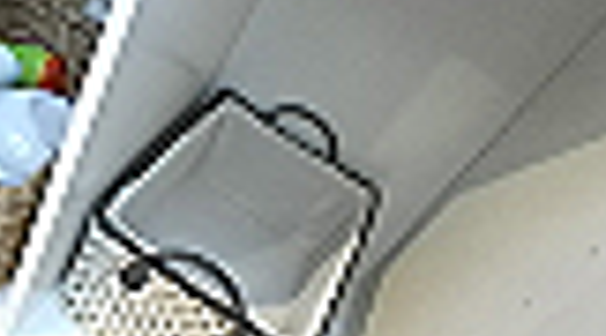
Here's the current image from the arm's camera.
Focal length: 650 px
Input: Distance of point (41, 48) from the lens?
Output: 1005 millimeters.
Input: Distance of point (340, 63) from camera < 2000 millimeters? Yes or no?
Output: Yes.
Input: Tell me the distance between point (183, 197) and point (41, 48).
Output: 330 millimeters.
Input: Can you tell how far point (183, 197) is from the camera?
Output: 996 millimeters.
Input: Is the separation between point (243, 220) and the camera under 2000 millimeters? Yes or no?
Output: Yes.
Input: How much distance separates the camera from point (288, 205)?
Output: 1040 millimeters.
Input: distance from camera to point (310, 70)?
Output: 999 millimeters.
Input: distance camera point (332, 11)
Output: 951 millimeters.
